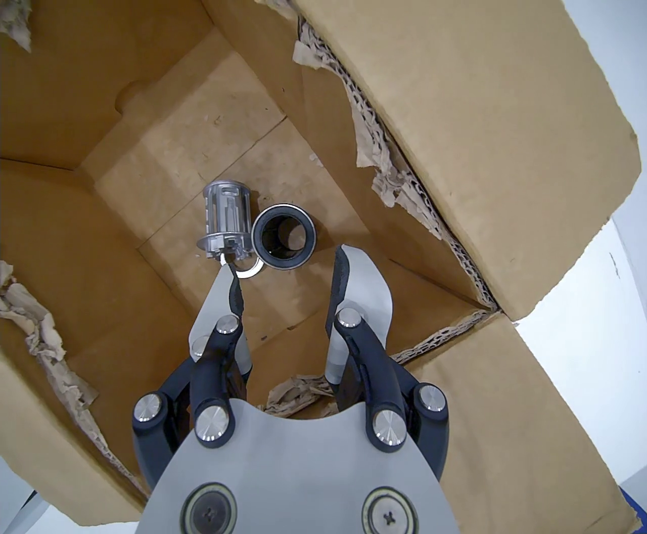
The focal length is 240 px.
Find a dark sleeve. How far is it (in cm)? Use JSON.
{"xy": [283, 238], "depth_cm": 25.8}
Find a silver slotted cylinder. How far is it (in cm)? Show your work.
Location: (227, 217)
Endpoints: (225, 180), (225, 254)
Size in the image = 254 - 180 = 74 px
Real size: about 6.7 cm
Depth = focal length * real size / size in the image = 240 * 6.7 / 74 = 21.7 cm
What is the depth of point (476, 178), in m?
0.097
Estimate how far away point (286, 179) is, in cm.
25.0
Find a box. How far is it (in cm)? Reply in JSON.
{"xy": [455, 126], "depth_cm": 9.4}
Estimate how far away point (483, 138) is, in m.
0.095
